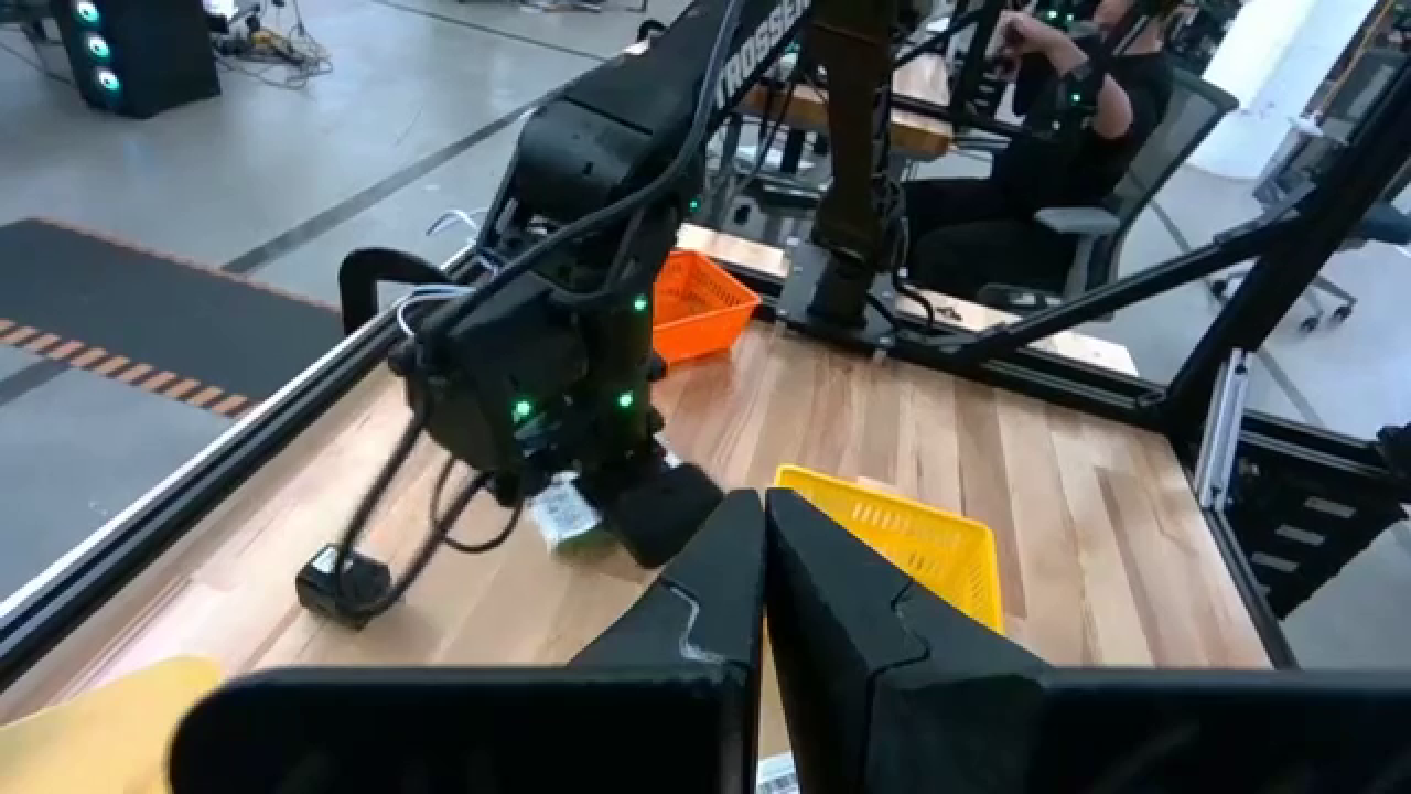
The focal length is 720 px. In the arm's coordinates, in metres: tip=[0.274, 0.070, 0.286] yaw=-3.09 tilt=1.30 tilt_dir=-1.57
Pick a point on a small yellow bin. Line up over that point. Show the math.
Small yellow bin: at (938, 543)
Where the gripper would land: below the picture
Error right in the picture: about 0.202 m
Error up in the picture: about 0.280 m
Picture right, in the arm's axes = (cos(yaw), sin(yaw)) = (cos(-3.09), sin(-3.09)) = (-0.999, -0.052)
Picture up, in the arm's axes = (-sin(yaw), cos(yaw)) = (0.052, -0.999)
Move = error right * picture right + error up * picture up = 0.202 * (-0.999, -0.052) + 0.280 * (0.052, -0.999) = (-0.187, -0.290) m
New position = tip + move = (0.274, 0.070) + (-0.187, -0.290) = (0.087, -0.220) m
Length of the move = sqrt((-0.187)^2 + (-0.290)^2) = 0.345 m
Lined up before the move (within 0.02 m)? 0.345 >= 0.02, so no
